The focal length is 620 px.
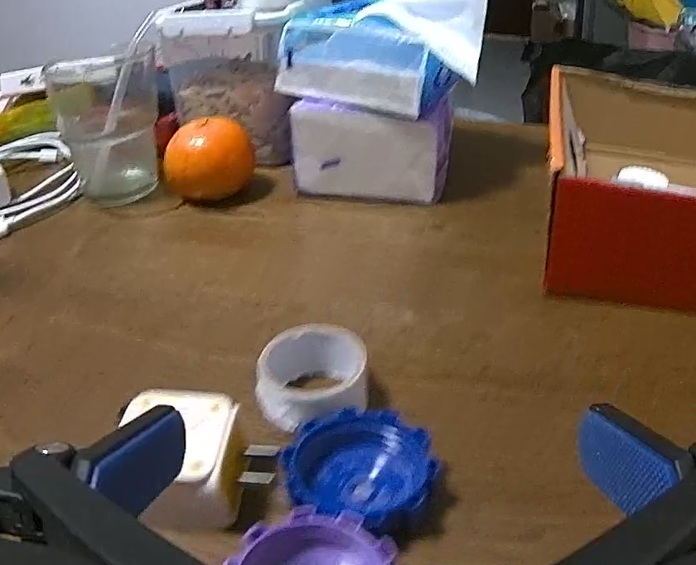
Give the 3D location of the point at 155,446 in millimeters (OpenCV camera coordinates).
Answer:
(-39, 33, 119)

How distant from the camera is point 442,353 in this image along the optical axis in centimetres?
28.9

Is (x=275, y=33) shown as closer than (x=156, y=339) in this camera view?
No

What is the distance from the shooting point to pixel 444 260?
0.36 meters

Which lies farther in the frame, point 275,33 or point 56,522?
point 275,33

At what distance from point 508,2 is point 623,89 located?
4.31m

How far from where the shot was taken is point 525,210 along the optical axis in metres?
0.41

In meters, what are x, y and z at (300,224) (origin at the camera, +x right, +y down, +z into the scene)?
(-0.031, -0.038, 0.402)

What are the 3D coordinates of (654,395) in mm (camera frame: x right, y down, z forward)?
(138, 53, 254)

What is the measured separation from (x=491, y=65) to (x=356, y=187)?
352.6 cm

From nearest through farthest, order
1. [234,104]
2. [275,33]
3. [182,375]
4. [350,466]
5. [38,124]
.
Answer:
[350,466] < [182,375] < [275,33] < [234,104] < [38,124]

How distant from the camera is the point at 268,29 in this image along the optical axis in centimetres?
41.6

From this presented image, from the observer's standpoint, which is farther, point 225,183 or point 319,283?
point 225,183

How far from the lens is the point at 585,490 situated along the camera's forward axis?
215 mm

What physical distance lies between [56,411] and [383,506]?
6.37 inches

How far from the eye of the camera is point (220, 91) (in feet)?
1.50

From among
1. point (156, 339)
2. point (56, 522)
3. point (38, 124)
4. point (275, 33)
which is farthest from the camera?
point (38, 124)

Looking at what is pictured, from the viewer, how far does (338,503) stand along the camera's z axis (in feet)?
0.67

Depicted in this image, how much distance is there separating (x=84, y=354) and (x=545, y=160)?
14.66 inches

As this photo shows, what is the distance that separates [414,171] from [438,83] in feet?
0.20

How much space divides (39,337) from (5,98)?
15.54 inches

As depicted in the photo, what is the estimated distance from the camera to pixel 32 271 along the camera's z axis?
14.52 inches

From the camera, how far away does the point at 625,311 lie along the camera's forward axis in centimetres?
30.6
